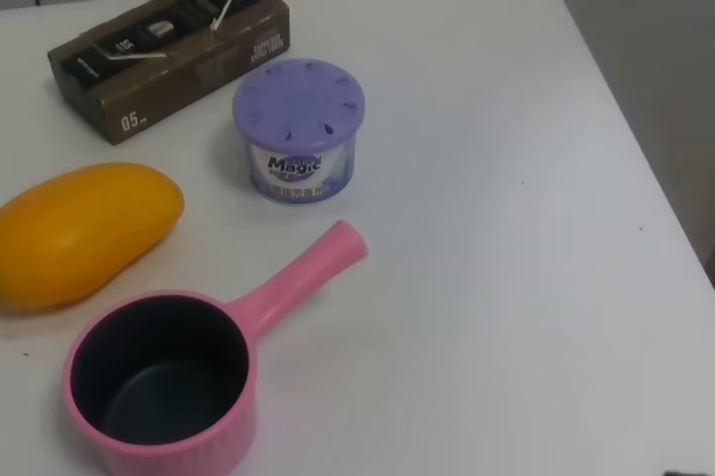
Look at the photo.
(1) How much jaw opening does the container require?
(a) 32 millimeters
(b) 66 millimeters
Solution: b
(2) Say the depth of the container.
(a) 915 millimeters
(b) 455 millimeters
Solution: b
